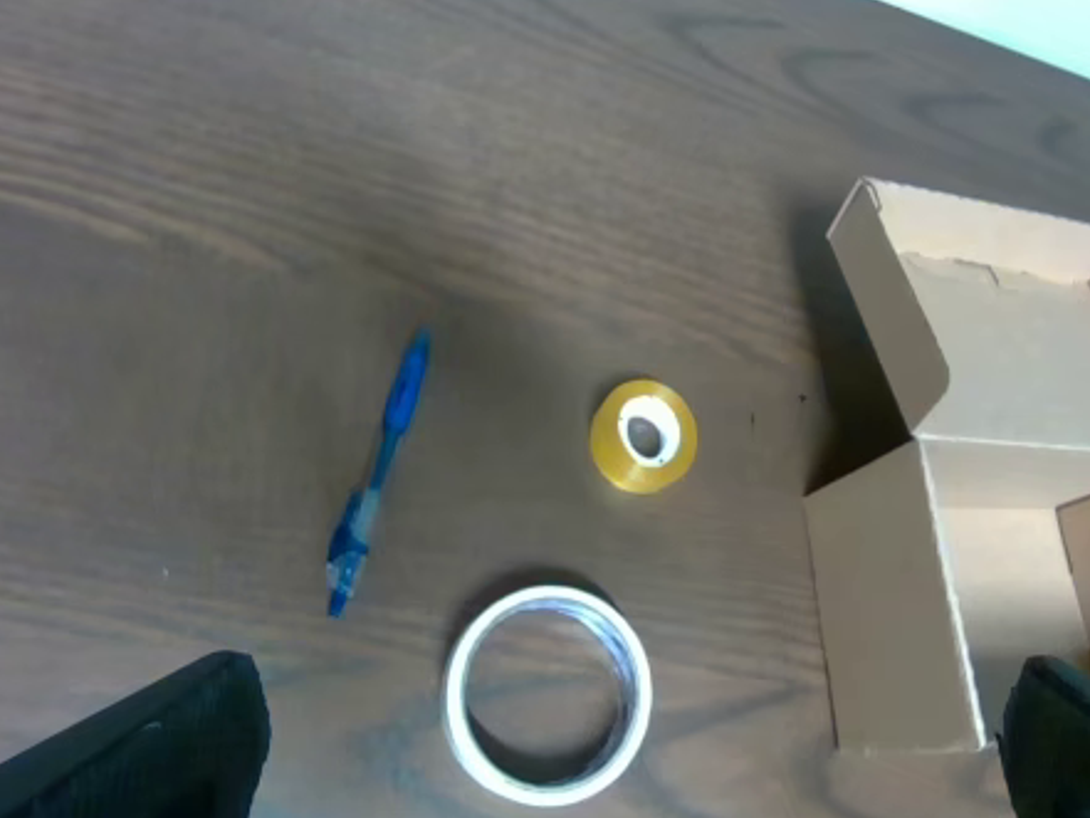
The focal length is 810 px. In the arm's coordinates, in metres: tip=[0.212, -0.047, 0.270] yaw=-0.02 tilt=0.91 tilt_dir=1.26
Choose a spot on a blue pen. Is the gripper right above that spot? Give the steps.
Blue pen: pixel (352, 539)
Where the gripper would land: (389, 734)
Offset right in the picture ≈ -0.027 m
Offset up in the picture ≈ 0.079 m
Picture right, in the arm's axes = (cos(yaw), sin(yaw)) = (cos(-0.02), sin(-0.02)) = (1.000, -0.020)
Picture up, in the arm's axes = (-sin(yaw), cos(yaw)) = (0.020, 1.000)
Move = offset right * picture right + offset up * picture up = -0.027 * (1.000, -0.020) + 0.079 * (0.020, 1.000) = (-0.025, 0.080) m
New position = tip + move = (0.212, -0.047) + (-0.025, 0.080) = (0.187, 0.033) m
Distance to move = sqrt((-0.025)^2 + 0.080^2) = 0.084 m
Lined up (within 0.02 m)? 0.084 >= 0.02, so no
